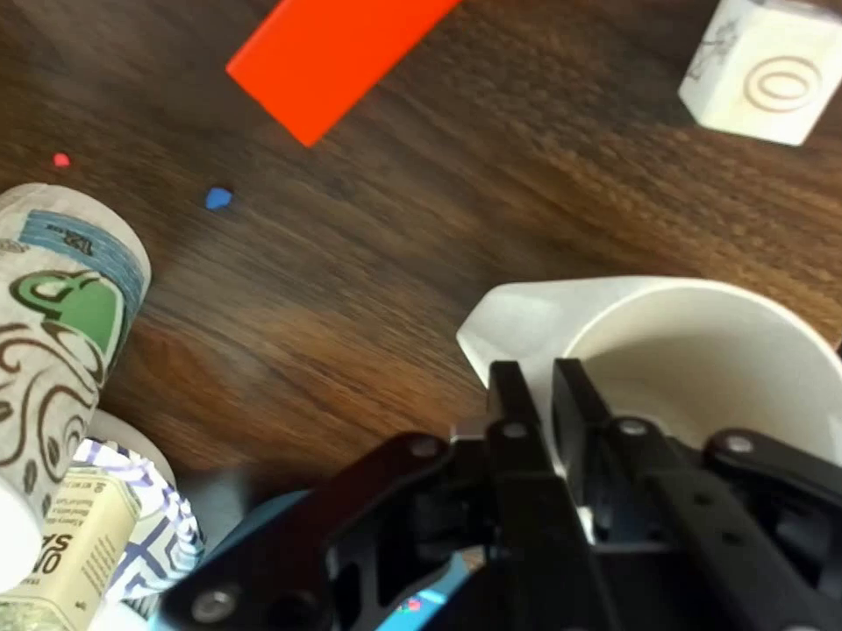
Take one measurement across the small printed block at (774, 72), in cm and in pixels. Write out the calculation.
Actual span ≈ 3.6 cm
Edges: (703, 37), (829, 99)
Span in the image = sqrt((829 - 703)^2 + (99 - 37)^2) = 140 px
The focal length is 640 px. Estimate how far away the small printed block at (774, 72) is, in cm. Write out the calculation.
Depth = focal length * actual span / span in the image = 640 * 3.6 / 140 = 16.5 cm
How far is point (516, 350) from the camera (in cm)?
19.4
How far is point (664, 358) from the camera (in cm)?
22.4
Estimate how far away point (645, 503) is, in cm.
10.5
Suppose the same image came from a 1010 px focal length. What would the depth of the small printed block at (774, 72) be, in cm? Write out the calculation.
Depth = focal length * actual span / span in the image = 1010 * 3.6 / 140 = 26.0 cm
